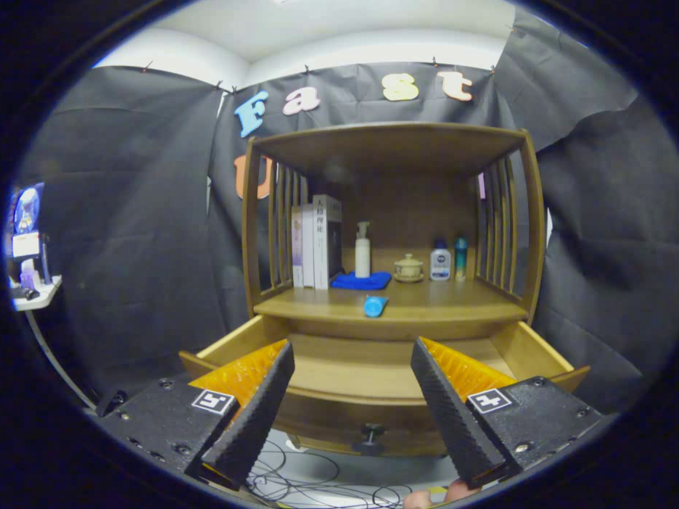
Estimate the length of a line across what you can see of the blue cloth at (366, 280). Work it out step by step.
Physical size ≈ 14.7 cm
Opposite edges: (332, 280), (389, 280)
Apparent size = 389 - 332 = 57 px
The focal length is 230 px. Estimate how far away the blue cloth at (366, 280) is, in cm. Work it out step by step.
Depth = focal length × physical size / apparent size = 230 × 14.7 / 57 = 59.3 cm
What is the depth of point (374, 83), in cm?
101.7
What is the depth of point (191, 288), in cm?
95.6
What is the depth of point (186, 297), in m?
0.926
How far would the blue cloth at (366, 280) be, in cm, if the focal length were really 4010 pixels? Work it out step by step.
Depth = focal length × physical size / apparent size = 4010 × 14.7 / 57 = 1034.2 cm
